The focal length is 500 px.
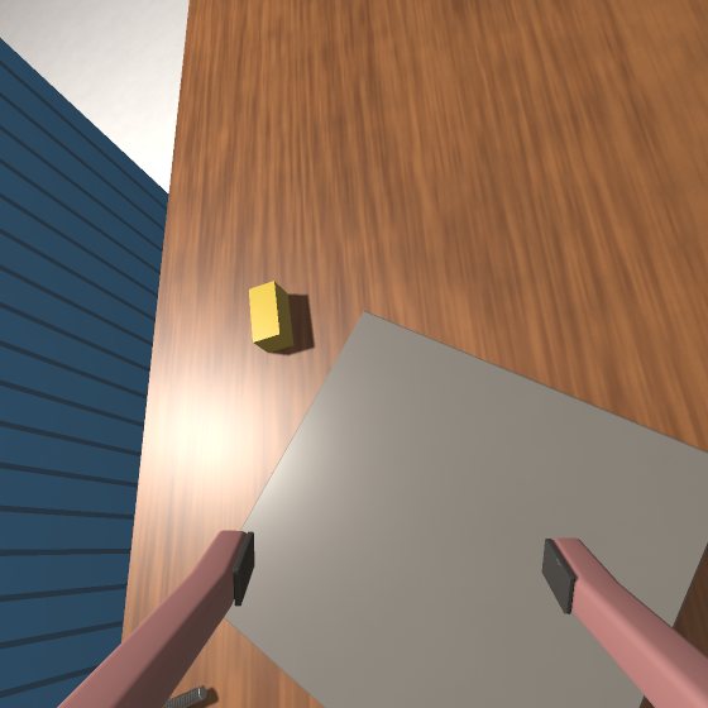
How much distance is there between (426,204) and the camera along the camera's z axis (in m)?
0.382

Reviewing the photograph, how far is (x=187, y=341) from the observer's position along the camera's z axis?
417 mm

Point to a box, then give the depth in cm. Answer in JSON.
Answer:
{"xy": [458, 532], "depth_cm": 22.6}

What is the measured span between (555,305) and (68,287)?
2.104 feet

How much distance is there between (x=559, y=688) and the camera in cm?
19.5

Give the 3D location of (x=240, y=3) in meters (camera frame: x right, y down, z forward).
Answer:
(-0.126, -0.390, 0.557)

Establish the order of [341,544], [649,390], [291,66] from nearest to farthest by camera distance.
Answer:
[341,544]
[649,390]
[291,66]

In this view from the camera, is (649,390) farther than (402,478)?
Yes

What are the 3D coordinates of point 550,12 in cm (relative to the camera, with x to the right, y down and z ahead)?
(15.9, -27.6, 40.4)

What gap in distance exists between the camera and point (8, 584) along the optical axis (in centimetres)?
54.4

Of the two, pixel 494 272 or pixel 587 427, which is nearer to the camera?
pixel 587 427

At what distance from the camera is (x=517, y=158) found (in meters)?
0.368

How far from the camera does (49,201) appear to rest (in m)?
0.684

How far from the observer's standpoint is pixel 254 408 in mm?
373

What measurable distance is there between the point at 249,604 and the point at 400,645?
0.077 m

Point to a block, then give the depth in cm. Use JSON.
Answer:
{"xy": [271, 317], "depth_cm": 36.7}

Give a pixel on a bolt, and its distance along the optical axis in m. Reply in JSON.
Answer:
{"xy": [187, 698], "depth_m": 0.307}

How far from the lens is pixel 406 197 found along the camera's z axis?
39.0 cm

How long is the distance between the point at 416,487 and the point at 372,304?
164 mm

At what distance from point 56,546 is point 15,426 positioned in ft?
0.504
